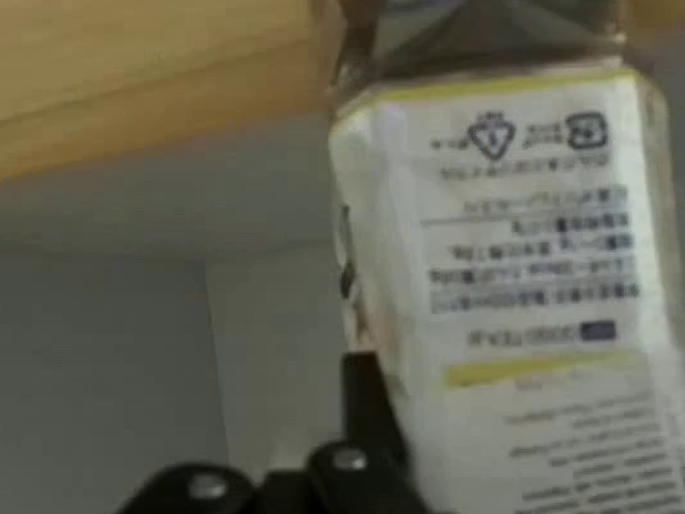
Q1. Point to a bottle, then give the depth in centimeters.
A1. (514, 236), 13.9 cm

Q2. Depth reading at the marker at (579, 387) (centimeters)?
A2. I can't find the marker in this picture.

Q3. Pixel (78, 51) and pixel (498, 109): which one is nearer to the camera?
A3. Pixel (498, 109).

